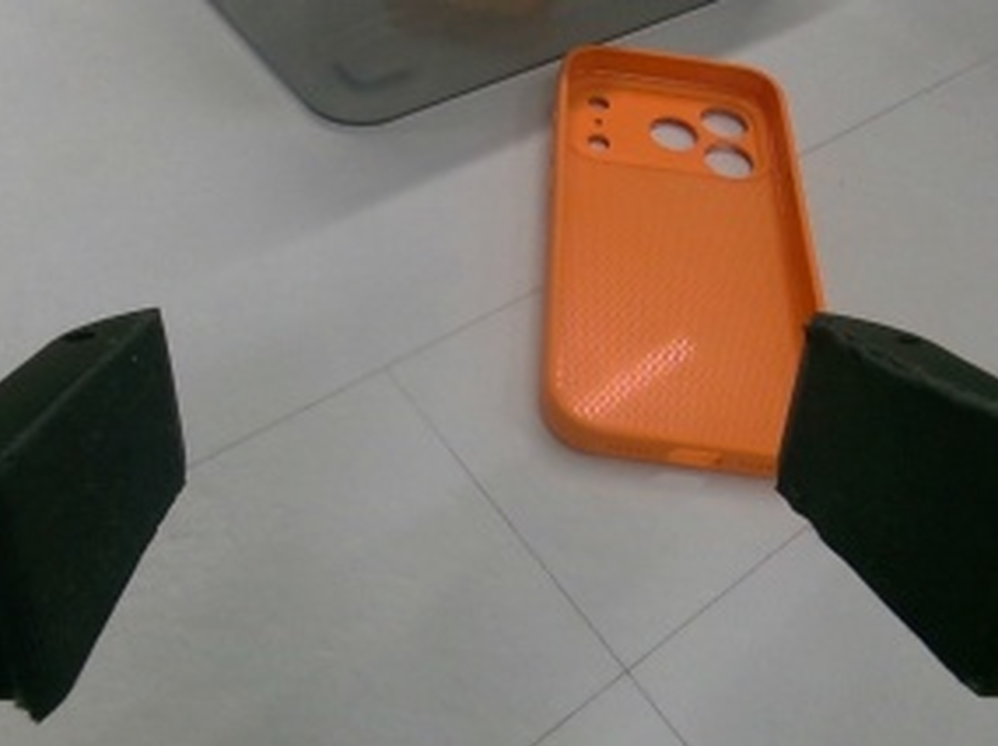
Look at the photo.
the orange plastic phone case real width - 3.0 inches.
